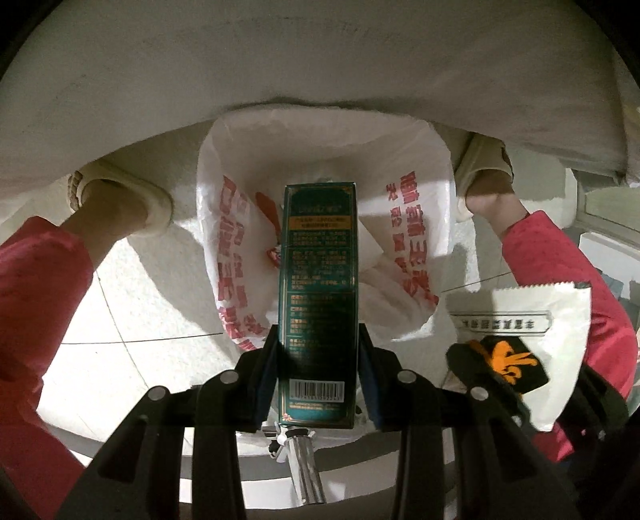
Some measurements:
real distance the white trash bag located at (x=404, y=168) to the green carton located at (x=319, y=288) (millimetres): 211
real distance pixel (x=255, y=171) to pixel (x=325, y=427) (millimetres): 255
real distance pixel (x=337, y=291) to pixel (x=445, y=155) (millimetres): 183
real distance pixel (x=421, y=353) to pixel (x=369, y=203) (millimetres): 431
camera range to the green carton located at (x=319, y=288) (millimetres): 104
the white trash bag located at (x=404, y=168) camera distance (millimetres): 247
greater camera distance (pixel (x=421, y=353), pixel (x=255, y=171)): pixel (x=421, y=353)
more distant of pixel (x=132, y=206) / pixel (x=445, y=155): pixel (x=132, y=206)
